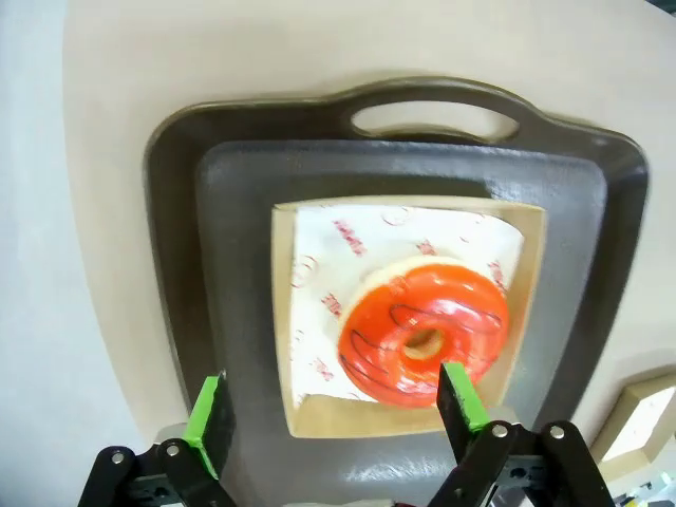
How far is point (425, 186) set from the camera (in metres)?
0.200

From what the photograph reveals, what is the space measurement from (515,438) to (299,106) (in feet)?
0.504

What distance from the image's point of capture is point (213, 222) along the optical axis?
20.3 cm

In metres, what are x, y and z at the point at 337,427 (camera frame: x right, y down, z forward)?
(0.000, 0.105, 0.222)

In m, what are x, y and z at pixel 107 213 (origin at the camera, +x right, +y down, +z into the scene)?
(-0.138, -0.027, 0.201)

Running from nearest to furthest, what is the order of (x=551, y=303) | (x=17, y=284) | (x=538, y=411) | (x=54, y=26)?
1. (x=54, y=26)
2. (x=551, y=303)
3. (x=538, y=411)
4. (x=17, y=284)

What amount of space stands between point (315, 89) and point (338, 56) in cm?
2.1

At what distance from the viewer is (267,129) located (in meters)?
0.178

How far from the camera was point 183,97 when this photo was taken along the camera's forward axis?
179mm

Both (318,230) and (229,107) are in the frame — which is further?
(318,230)

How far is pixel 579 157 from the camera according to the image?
19.1 cm

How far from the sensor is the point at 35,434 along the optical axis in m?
1.501

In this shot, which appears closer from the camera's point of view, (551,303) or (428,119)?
(428,119)

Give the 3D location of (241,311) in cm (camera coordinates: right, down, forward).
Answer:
(-5.8, 3.2, 22.5)

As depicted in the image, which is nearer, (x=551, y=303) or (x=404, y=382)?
(x=404, y=382)

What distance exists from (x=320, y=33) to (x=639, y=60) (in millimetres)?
208

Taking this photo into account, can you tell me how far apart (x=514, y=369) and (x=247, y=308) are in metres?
0.192

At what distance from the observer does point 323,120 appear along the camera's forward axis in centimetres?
17.2

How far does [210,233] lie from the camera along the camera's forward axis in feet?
0.676

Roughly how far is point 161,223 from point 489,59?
0.193m

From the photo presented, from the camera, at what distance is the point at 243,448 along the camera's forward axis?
27.4cm

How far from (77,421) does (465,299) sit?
199.8 cm

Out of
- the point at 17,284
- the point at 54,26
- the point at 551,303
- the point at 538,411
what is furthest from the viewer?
the point at 17,284
